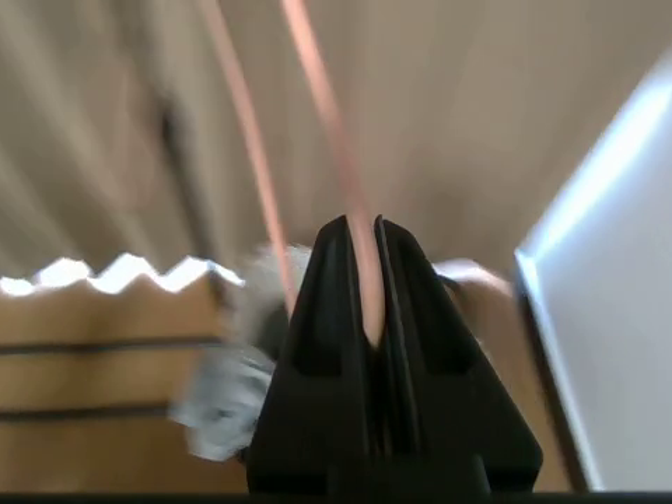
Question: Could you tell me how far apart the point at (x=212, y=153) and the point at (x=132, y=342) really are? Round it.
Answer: I get 51 centimeters.

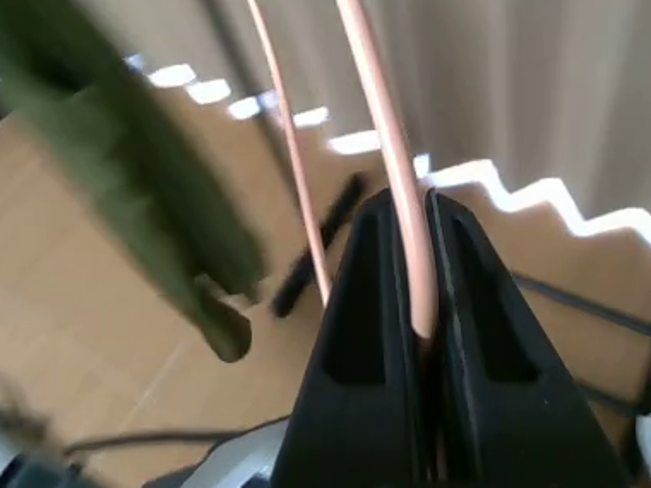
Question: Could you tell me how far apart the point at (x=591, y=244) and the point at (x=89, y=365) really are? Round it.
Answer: I get 111 centimeters.

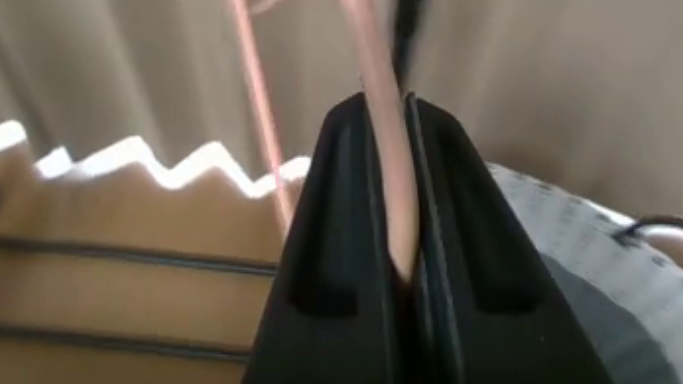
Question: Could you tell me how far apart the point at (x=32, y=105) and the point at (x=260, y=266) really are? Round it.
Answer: I get 48 centimeters.

